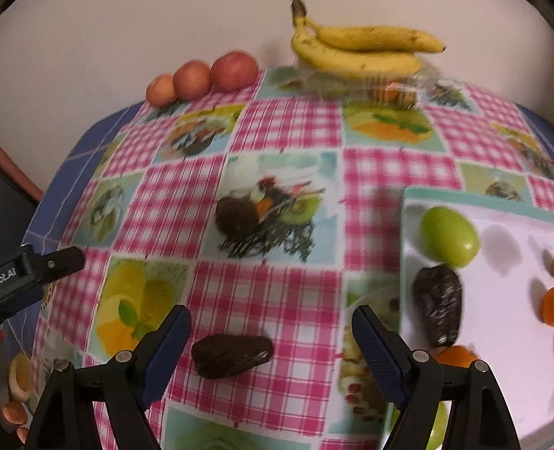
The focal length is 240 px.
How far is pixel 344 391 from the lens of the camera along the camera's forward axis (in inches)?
4.89

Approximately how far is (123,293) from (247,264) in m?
0.136

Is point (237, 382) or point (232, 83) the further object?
point (232, 83)

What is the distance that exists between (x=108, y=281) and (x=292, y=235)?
202mm

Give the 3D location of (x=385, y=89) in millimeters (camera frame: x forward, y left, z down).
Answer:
(232, -131, -167)

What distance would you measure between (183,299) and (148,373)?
0.128 metres

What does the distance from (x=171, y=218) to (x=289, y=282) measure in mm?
141

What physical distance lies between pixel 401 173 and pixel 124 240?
29.8 centimetres

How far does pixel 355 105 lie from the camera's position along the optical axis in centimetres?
26.3

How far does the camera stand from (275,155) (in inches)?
9.31

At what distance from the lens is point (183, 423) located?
0.124 meters

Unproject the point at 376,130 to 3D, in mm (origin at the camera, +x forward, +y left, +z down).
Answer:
(228, -107, -104)

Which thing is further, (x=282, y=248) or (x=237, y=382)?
(x=282, y=248)

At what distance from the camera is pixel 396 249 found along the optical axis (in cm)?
16.7

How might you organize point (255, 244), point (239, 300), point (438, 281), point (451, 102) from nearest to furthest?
point (438, 281) → point (239, 300) → point (255, 244) → point (451, 102)

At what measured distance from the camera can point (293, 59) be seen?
1.179ft

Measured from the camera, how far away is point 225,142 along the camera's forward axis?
265mm

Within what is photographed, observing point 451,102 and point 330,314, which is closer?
point 330,314

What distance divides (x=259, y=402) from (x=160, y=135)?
363 millimetres

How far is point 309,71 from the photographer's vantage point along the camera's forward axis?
237 mm

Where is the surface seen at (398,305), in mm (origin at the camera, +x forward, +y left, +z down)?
(146, -87, 56)

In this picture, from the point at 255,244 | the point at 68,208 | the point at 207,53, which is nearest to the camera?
the point at 255,244

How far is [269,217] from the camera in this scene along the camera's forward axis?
205 mm
